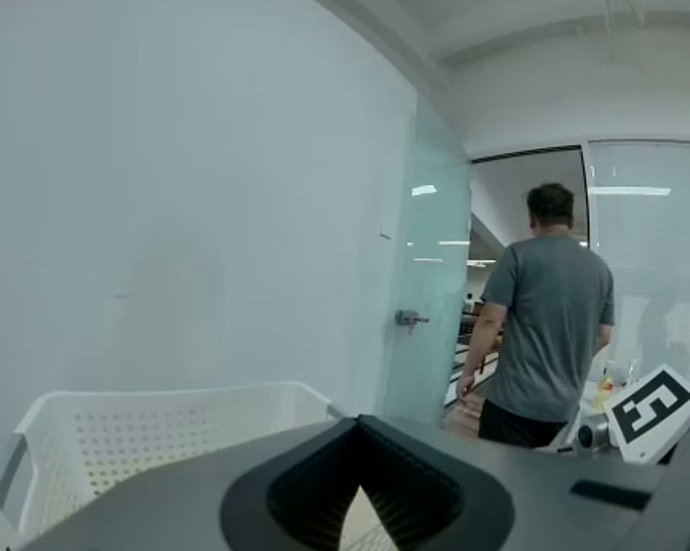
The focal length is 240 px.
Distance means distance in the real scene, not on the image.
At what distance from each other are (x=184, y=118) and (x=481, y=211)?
9.254ft

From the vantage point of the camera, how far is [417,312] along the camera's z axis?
136.3 cm

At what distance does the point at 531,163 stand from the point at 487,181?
508 mm

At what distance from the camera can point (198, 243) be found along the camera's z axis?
26.81 inches

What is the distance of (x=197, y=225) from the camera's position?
67.5 cm

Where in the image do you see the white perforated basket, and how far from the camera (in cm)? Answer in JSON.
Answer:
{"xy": [152, 440], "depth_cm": 22.3}

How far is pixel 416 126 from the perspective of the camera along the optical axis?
4.241 ft

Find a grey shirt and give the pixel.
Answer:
(540, 318)

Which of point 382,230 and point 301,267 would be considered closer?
point 301,267

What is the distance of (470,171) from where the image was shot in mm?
1825

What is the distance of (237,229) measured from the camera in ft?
2.487

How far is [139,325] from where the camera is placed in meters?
0.566

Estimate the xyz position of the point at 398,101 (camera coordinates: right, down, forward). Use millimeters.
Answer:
(309, -1063, 1288)

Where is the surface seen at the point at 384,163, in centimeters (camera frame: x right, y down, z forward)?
(20.2, -59.6, 121.9)

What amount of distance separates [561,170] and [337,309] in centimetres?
213.3

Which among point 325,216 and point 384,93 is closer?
point 325,216

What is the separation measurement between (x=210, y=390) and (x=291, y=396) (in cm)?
12.6

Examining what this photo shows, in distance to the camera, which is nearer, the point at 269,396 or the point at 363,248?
the point at 269,396

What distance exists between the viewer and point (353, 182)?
3.562ft
